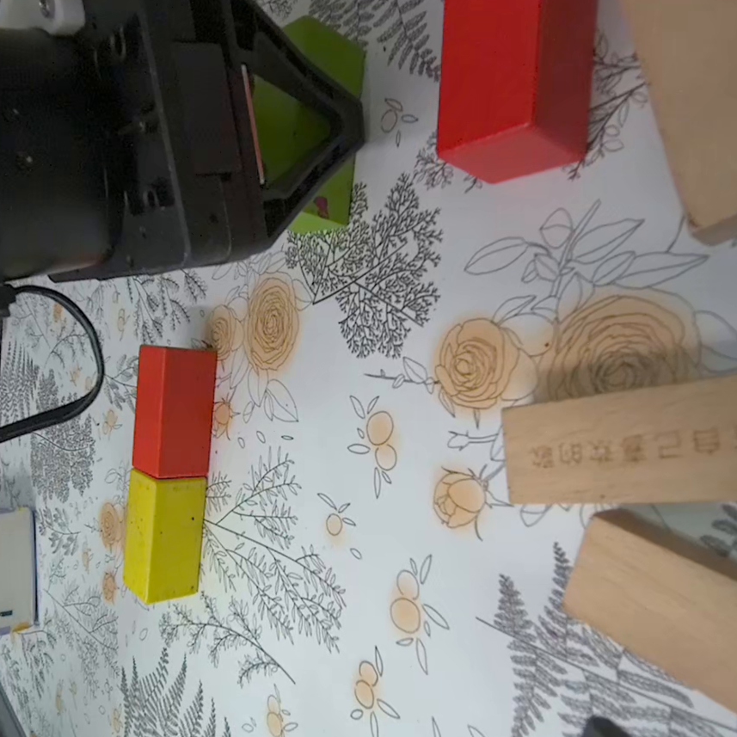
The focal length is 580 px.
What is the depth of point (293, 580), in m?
0.25
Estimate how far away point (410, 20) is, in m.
0.20
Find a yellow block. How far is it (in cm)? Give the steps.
Position in the image: (165, 500)
Edge pixels: (159, 601), (168, 479)
Apparent span = sqrt((168 - 159)^2 + (601 - 479)^2) = 122 px
Physical span: about 5.9 cm
Distance from the camera = focal length * physical span / apparent span = 580 * 5.9 / 122 = 28.0 cm
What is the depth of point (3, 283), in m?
0.15
